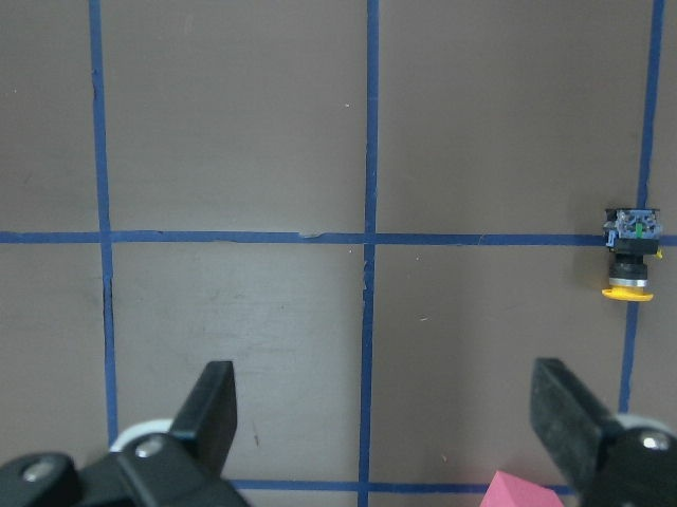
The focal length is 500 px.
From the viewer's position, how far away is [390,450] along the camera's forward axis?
1.524ft

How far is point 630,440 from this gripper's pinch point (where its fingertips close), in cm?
7.6

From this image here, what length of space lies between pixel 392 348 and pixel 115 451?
366mm

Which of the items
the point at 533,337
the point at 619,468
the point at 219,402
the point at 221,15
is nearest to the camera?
the point at 619,468

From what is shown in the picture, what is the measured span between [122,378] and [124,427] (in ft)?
0.158

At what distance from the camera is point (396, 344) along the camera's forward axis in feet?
1.481

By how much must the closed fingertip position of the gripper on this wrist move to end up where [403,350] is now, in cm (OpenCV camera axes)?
(4.0, 5.2, 29.3)

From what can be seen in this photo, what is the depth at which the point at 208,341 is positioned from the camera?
1.486ft

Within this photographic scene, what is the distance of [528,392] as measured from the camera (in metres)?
0.456

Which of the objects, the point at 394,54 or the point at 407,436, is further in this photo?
the point at 407,436

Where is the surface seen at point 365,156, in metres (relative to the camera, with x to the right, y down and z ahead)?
(0.016, -0.082, 0.430)

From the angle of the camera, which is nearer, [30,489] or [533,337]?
[30,489]

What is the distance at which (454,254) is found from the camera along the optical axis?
0.440 meters

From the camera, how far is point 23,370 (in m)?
0.459

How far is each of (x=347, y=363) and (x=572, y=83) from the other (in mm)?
314

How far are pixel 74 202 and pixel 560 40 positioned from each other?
44.2 centimetres

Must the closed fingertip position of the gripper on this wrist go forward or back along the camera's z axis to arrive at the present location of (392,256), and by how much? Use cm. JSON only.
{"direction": "forward", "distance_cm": 28.2}

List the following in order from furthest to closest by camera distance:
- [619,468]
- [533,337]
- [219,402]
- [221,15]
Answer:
[533,337] → [221,15] → [219,402] → [619,468]

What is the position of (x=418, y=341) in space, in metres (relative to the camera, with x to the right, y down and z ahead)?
(0.065, 0.082, 0.451)

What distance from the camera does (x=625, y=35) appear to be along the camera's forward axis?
41.4 cm

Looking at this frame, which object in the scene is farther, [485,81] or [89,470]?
[485,81]

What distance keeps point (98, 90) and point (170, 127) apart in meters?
0.069

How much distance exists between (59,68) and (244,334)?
28.0 cm

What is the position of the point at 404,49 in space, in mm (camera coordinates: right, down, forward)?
(49, -171, 417)

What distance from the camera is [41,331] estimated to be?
1.488 feet

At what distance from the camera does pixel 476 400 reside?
45.7 cm

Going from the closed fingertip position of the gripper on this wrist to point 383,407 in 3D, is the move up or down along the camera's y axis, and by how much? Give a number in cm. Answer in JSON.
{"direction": "down", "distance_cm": 10.6}
